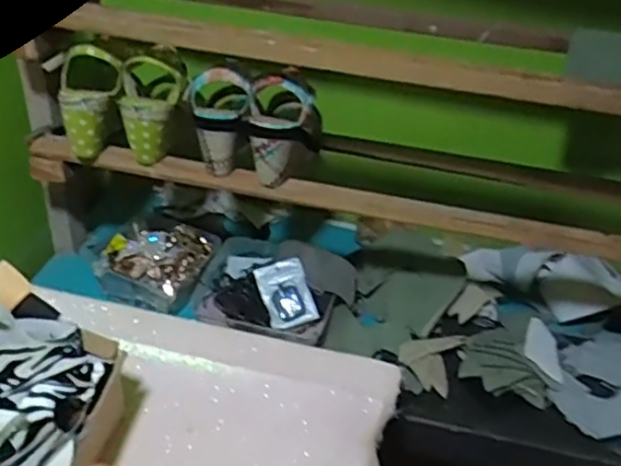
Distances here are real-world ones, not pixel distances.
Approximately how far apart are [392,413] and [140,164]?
17.68 inches

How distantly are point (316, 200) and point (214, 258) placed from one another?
231 mm

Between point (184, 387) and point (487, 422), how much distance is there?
417 millimetres

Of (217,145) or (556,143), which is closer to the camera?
(217,145)

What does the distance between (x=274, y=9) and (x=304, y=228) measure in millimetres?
454

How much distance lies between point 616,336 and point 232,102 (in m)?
0.70

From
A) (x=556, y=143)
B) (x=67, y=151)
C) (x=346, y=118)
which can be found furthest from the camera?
(x=346, y=118)

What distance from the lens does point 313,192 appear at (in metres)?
0.84

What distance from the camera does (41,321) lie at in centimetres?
62.2

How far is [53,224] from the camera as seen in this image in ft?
3.39

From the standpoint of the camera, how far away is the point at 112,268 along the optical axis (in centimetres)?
95.3

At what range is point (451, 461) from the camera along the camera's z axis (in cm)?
92.5

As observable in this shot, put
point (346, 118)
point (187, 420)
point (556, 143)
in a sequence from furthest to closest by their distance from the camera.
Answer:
point (346, 118) > point (556, 143) > point (187, 420)

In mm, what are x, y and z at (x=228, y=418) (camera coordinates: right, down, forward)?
(-87, 198, 682)

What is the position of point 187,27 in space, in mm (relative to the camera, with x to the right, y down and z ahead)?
(-138, -231, 718)

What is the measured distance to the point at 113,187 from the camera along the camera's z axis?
1.23 metres

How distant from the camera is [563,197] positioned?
0.92 m

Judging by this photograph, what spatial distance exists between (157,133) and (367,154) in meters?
0.35

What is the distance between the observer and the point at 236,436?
666 millimetres

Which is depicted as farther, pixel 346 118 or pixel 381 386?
pixel 346 118

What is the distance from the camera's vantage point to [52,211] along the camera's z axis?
101.7 centimetres

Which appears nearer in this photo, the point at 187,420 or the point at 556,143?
the point at 187,420

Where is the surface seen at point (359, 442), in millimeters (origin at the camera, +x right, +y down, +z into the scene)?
(51, 219, 669)
